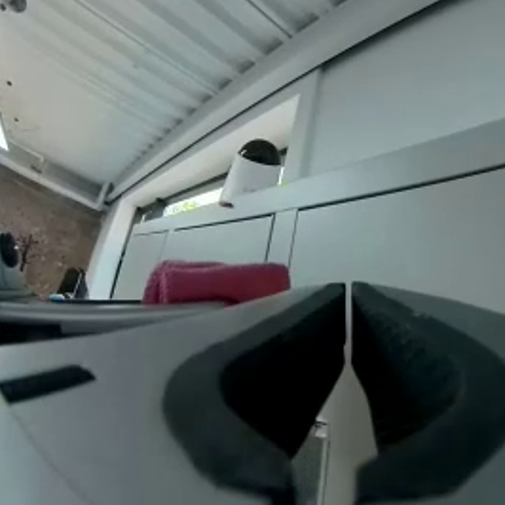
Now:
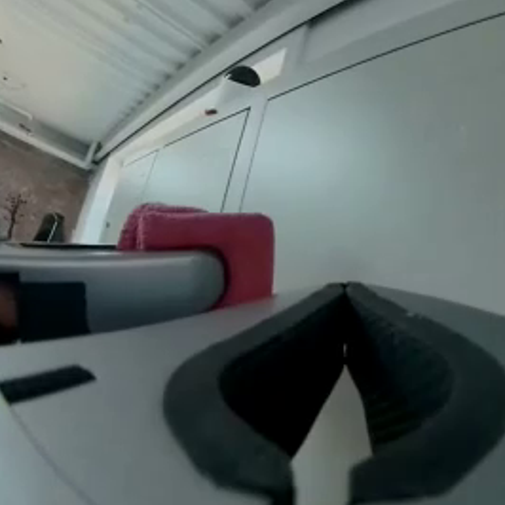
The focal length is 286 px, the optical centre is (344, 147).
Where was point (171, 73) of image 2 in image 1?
[182, 117]
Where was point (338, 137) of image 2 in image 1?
hidden
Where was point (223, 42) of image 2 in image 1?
[234, 87]
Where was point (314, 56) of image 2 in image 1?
[329, 101]
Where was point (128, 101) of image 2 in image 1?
[139, 145]
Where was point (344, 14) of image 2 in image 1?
[358, 56]
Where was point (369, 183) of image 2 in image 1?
hidden
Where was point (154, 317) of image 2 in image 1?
on the gripper
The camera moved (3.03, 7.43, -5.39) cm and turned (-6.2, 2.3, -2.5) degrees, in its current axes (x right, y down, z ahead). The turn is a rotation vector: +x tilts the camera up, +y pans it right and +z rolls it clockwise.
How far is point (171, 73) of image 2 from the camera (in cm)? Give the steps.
Match in image 1: (182, 117)
Lens distortion: too large to triangulate
Depth ≈ 196.7 cm
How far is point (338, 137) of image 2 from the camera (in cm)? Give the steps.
Match in image 1: hidden, so can't triangulate
Depth ≈ 21.2 cm
